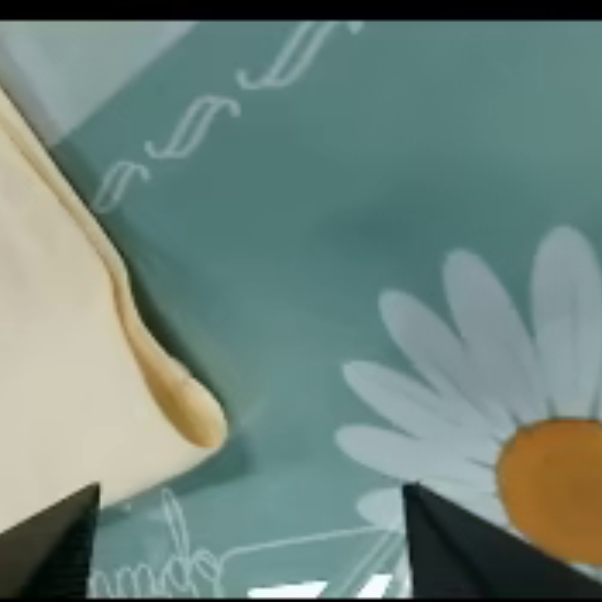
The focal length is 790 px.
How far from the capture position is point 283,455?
23.7cm

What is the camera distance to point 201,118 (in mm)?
208

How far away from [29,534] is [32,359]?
0.13m

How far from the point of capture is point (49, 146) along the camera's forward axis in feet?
0.78

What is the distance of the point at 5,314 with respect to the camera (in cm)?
27.0

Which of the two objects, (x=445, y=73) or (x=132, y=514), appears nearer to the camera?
(x=445, y=73)

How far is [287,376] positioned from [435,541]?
2.69 inches

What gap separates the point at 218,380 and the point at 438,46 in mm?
117

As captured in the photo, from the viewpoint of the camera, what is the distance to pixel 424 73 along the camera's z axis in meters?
0.17

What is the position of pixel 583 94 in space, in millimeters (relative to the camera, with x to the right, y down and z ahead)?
(53, -39, 158)

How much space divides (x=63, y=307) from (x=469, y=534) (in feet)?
0.50

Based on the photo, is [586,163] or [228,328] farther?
[228,328]

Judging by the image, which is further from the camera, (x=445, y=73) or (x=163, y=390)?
(x=163, y=390)

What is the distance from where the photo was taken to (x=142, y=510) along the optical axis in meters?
0.28

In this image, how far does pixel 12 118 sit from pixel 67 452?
0.391 feet

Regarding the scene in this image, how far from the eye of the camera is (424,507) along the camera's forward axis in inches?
7.05

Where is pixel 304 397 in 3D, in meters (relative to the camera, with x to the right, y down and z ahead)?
(0.001, 0.027, 0.223)

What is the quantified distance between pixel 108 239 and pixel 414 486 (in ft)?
0.38

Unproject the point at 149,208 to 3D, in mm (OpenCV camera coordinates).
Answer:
(-43, -27, 226)

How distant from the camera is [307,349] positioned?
21.6 centimetres

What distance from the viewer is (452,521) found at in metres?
0.17
